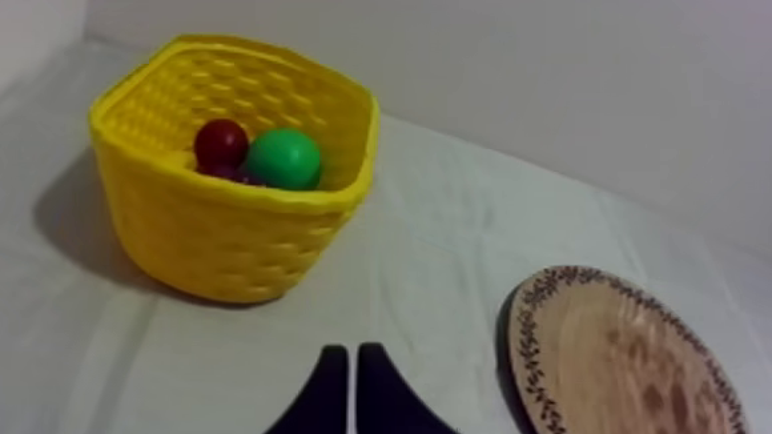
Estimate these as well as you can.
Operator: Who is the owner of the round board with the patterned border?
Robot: The photo does not reveal this.
Operator: between the small red fruit at x=221, y=143 and the basket at x=228, y=232 which is further from camera
Robot: The small red fruit.
Operator: the small red fruit at x=221, y=143 how wide
No need to be exact. Say it as you would aloud.
Robot: Two inches.
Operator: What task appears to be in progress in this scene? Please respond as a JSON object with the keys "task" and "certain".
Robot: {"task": "possibly picking up or placing items on the table", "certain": false}
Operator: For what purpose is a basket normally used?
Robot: Holding or carrying items.
